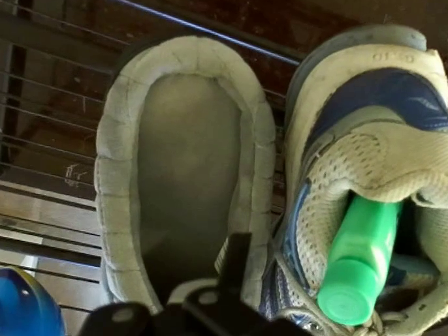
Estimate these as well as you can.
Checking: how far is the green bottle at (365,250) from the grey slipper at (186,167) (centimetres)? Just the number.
11.2

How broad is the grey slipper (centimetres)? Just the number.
8.7

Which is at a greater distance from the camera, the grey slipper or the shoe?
grey slipper

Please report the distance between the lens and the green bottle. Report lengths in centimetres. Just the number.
19.4

